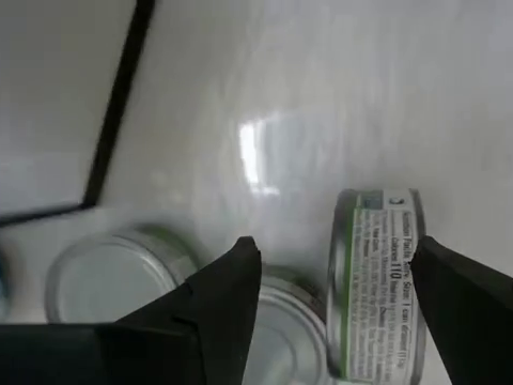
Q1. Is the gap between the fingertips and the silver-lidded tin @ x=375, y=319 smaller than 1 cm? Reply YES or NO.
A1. NO

